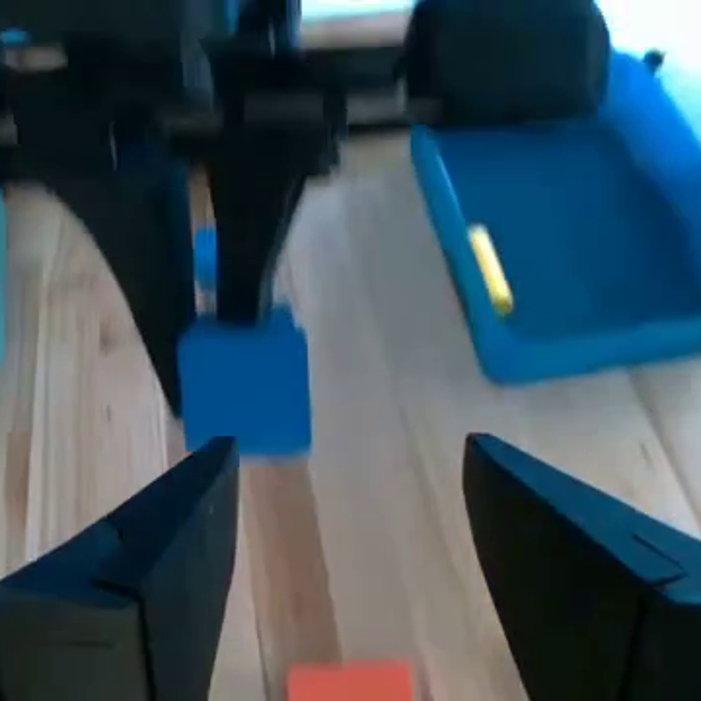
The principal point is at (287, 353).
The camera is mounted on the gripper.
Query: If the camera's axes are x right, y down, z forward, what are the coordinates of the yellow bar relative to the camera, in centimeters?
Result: (13.0, -8.3, 45.5)
